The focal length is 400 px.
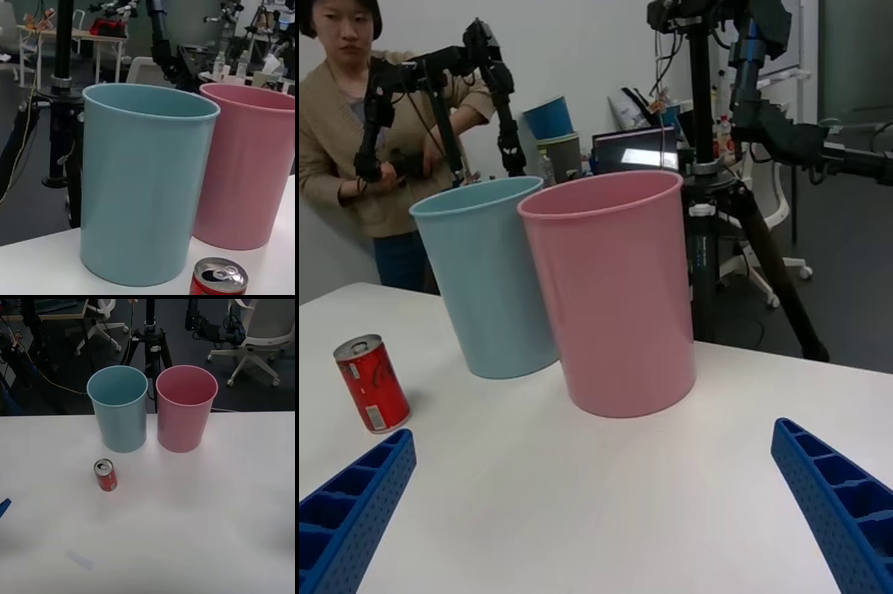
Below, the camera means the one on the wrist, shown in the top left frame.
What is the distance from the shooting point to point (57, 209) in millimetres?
2488

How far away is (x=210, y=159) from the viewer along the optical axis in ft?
1.870

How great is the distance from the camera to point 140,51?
7.442 m

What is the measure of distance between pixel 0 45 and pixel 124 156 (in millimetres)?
5646

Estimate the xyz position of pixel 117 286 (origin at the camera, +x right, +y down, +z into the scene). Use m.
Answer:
(-0.039, 0.175, 0.491)

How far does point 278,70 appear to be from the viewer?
255.9cm

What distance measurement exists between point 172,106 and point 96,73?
565.0cm

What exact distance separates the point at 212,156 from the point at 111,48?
5.994 m

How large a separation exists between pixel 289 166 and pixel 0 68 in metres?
5.793

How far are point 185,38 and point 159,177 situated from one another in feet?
26.034

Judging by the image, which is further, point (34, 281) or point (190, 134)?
point (34, 281)

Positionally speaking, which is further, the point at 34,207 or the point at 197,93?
the point at 34,207

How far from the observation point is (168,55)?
81.2cm

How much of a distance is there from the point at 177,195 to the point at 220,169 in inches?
5.06

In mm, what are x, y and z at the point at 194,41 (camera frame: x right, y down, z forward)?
(931, -2069, 8119)

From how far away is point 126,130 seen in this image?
1.374 ft

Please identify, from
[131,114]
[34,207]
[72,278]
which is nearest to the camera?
[131,114]

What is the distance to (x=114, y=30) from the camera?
5115 millimetres

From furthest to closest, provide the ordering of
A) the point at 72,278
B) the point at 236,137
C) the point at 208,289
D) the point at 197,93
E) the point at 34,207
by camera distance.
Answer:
the point at 34,207 → the point at 197,93 → the point at 236,137 → the point at 72,278 → the point at 208,289

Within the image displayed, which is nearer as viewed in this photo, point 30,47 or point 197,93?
point 197,93

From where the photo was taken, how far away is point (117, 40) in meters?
5.163

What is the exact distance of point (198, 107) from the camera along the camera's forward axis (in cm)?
53.0

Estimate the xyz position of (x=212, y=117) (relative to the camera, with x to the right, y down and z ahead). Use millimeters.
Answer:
(73, -32, 449)
